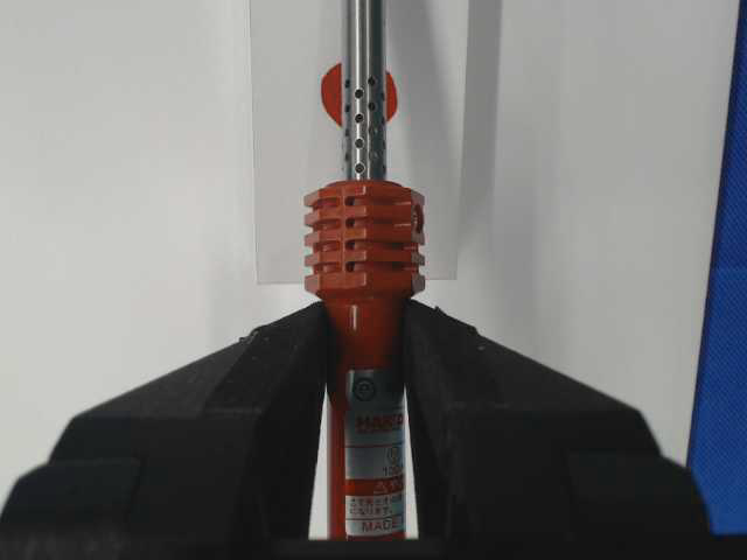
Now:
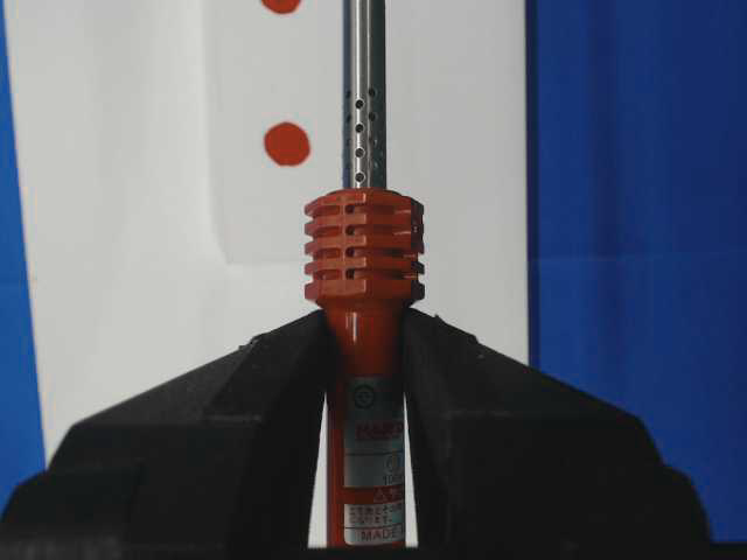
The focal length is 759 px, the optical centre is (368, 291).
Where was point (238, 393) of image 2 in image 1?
on the gripper
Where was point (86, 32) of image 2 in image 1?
out of view
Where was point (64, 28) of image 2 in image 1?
out of view
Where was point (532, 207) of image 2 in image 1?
[720, 193]
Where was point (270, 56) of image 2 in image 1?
out of view
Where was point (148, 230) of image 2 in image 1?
[141, 218]
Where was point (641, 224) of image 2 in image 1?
out of view
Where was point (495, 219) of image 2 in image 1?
[664, 212]
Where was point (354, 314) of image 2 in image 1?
moved
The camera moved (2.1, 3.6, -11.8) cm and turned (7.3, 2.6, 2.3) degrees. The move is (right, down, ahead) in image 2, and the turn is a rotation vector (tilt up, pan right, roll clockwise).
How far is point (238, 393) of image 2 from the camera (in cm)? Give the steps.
Match in image 1: it moves with the camera, so can't triangulate
Depth by eye ≈ 9.3 cm
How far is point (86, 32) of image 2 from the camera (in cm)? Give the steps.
Match in image 1: out of view, so can't triangulate
Depth by eye ≈ 32.0 cm
